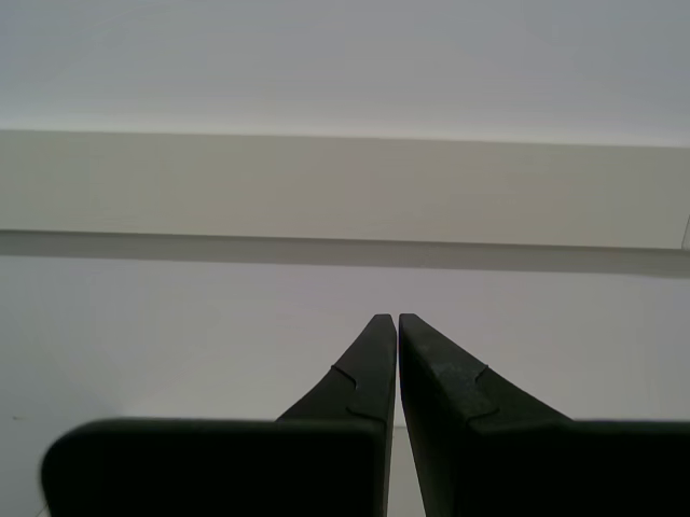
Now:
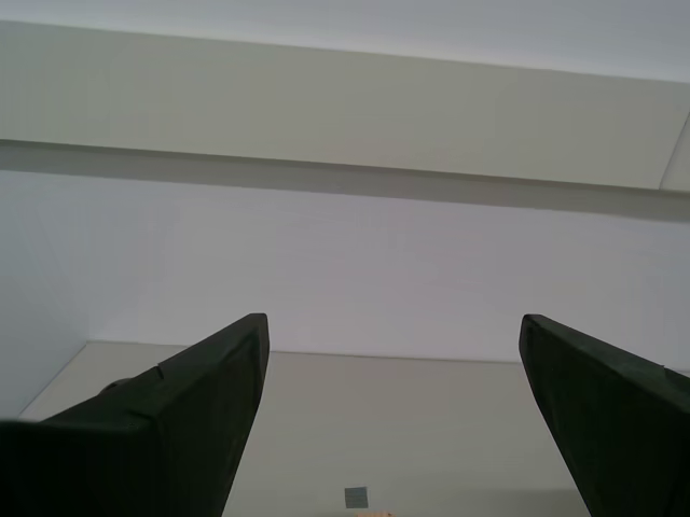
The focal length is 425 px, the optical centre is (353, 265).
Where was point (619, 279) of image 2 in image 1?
[651, 340]
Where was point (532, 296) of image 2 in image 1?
[566, 362]
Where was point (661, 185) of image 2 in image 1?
[682, 245]
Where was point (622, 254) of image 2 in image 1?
[651, 315]
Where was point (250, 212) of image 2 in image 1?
[276, 288]
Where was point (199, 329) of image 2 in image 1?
[227, 403]
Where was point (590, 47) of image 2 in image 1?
[593, 121]
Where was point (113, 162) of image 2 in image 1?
[150, 246]
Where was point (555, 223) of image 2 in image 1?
[577, 286]
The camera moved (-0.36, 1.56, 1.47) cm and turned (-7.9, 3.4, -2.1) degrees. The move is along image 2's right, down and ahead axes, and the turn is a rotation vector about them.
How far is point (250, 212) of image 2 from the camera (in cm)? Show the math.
In image 1: (276, 288)
Lens distortion: small
Without the rotation = (276, 288) rotated by (7.9, -3.4, 2.1) degrees = (250, 226)
Disparity in y = 226 − 212 = 14 px
Pixels from centre = 226 − 265 = -39 px
Depth = (focal length × move down − pixels from centre × move ahead) ÷ disparity = (425 × 1.56 − (-39) × 1.47) ÷ 14 = (663 − (-57.33)) ÷ 14 = 720.33 ÷ 14 = 51.5 cm
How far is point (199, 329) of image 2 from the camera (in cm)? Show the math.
In image 1: (227, 403)
Lens distortion: small
Without the rotation = (227, 403) rotated by (7.9, -3.4, 2.1) degrees = (200, 338)
Disparity in y = 338 − 329 = 9 px, too small to triangulate
Depth ≈ 59.2 cm
